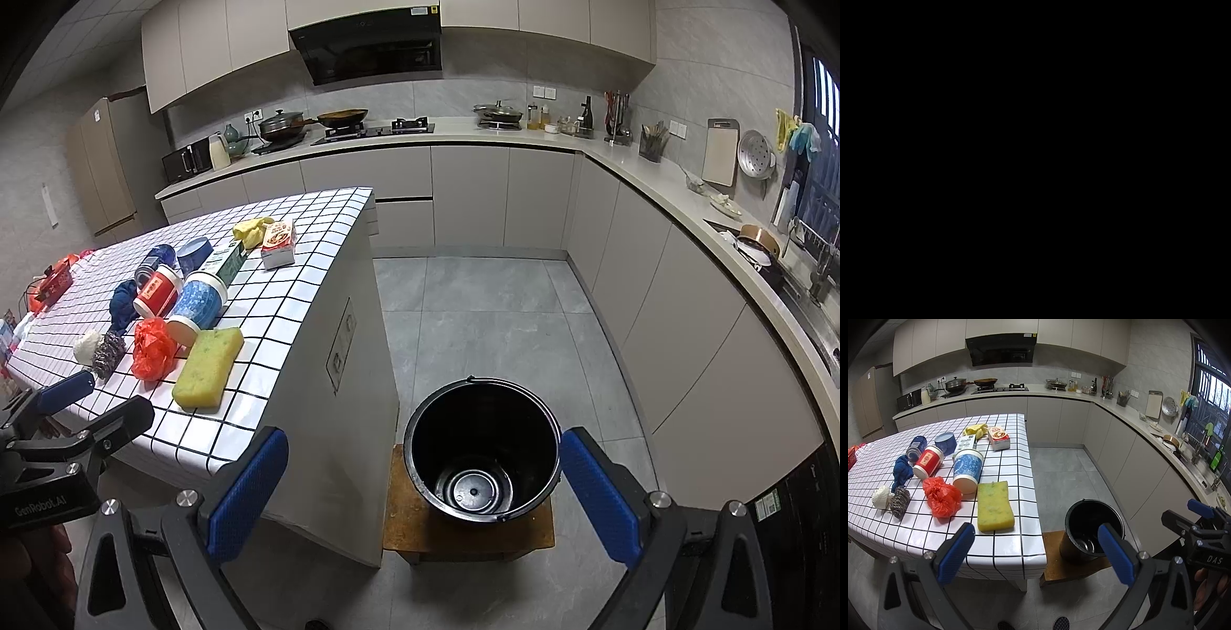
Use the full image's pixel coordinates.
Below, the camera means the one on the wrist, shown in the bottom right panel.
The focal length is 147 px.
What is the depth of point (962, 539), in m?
0.084
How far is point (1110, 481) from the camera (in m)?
1.452
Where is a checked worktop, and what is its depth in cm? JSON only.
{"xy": [1015, 434], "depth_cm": 49.7}
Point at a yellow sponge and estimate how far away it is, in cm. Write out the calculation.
Location: (994, 506)
Endpoints: (977, 508), (1010, 504)
Apparent span = √((1010 - 977)² + (508 - 504)²) = 33 px
Real span ≈ 5.7 cm
Depth = focal length · real span / apparent span = 147 · 5.7 / 33 = 25.4 cm
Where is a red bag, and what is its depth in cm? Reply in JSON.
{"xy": [942, 497], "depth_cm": 21.9}
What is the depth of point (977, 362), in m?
1.423
